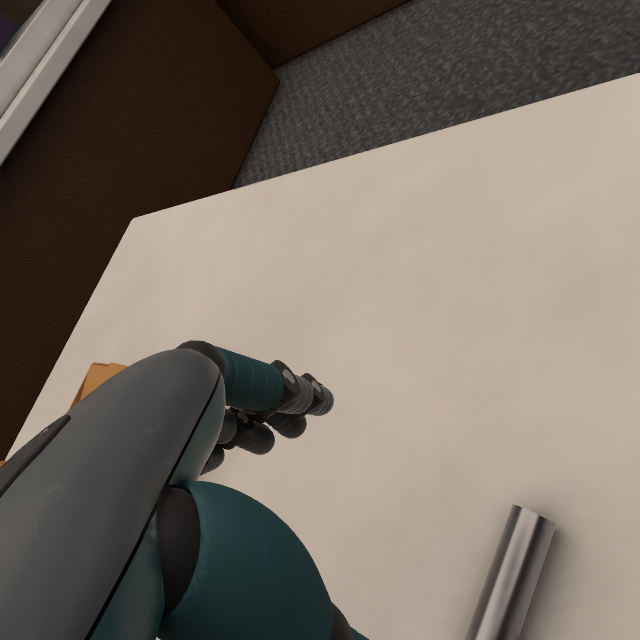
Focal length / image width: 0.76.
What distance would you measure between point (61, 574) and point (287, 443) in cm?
41.1

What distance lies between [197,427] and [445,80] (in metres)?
2.231

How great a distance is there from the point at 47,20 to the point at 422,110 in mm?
1597

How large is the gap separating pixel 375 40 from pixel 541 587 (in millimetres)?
2769

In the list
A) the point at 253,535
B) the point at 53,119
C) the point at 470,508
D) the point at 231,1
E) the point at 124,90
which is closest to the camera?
the point at 253,535

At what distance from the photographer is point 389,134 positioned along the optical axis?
2.089 meters

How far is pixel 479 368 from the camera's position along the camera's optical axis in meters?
0.387

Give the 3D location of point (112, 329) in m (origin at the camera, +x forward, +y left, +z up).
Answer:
(0.826, 0.346, -0.016)

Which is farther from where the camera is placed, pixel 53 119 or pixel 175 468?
pixel 53 119

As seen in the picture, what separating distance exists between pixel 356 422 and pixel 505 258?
0.624ft

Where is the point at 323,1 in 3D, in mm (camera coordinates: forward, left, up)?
(2643, -19, 1700)

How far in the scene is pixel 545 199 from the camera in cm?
42.4

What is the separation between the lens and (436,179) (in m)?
0.518

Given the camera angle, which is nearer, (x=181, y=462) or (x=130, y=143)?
(x=181, y=462)

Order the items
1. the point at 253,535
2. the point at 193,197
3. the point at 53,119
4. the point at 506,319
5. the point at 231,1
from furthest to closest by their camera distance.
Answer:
the point at 231,1, the point at 193,197, the point at 53,119, the point at 506,319, the point at 253,535

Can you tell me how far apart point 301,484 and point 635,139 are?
40.0 centimetres

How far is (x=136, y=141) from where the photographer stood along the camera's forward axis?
2.310 meters

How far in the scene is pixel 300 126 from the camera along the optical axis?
2.609 meters

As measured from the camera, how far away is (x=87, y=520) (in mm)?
77

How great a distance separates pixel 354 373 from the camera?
1.517 ft

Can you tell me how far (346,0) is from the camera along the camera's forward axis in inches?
102.28

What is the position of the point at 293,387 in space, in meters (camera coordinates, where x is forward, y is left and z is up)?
(0.181, 0.010, -0.025)

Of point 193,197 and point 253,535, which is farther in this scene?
point 193,197
